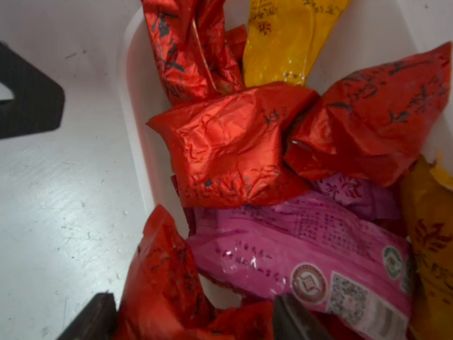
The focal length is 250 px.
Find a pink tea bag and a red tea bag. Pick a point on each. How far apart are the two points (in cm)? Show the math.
Pink tea bag: pixel (300, 246), depth ≈ 11.5 cm
Red tea bag: pixel (221, 135), depth ≈ 12.3 cm
Gap in the image plane ≈ 6.1 cm
Depth gap = 12.3 − 11.5 = 0.8 cm
Distance = √(gap in the image plane² + depth gap²) = √(6.1² + 0.8²) = 6.2 cm
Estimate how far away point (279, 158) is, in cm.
11.6
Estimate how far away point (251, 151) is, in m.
0.118
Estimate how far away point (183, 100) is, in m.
0.133
